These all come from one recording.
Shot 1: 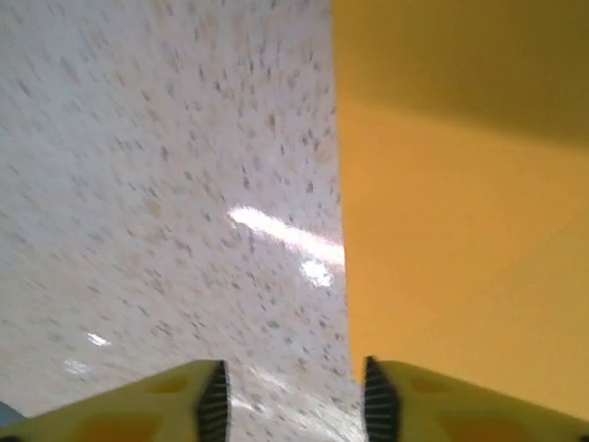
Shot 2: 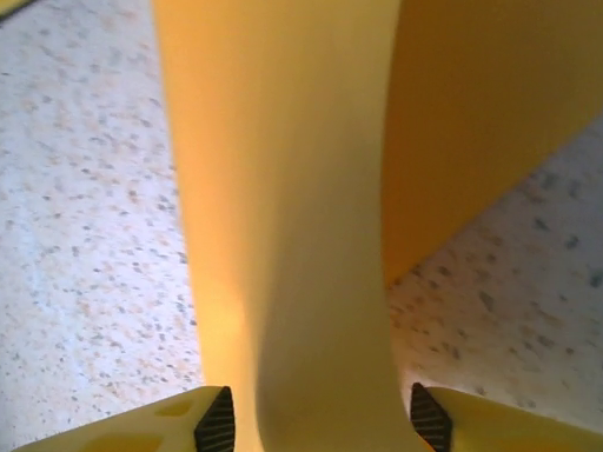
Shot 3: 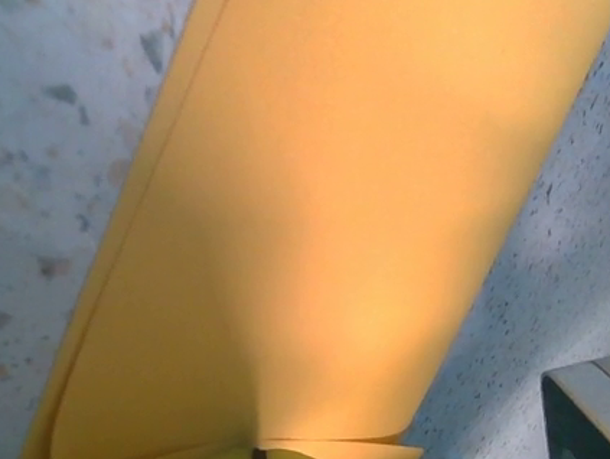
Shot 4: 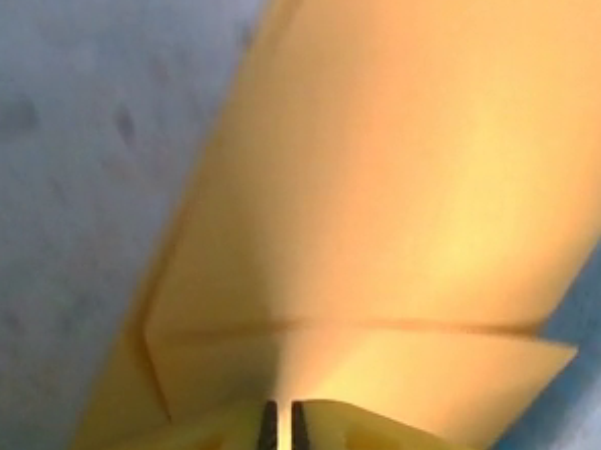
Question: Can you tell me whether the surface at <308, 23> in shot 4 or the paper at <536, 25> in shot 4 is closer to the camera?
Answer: the surface at <308, 23> in shot 4

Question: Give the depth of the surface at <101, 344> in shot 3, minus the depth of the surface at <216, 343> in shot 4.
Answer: -0.022 m

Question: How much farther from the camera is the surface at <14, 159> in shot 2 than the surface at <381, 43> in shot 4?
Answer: 0.101 m

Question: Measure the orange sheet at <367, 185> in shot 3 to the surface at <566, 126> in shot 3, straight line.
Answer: 0.092 m

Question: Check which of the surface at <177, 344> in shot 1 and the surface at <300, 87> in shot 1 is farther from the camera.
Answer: the surface at <177, 344> in shot 1

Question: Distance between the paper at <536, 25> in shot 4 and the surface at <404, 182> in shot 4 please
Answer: 0.026 m

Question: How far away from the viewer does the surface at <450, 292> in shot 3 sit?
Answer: 0.131 m

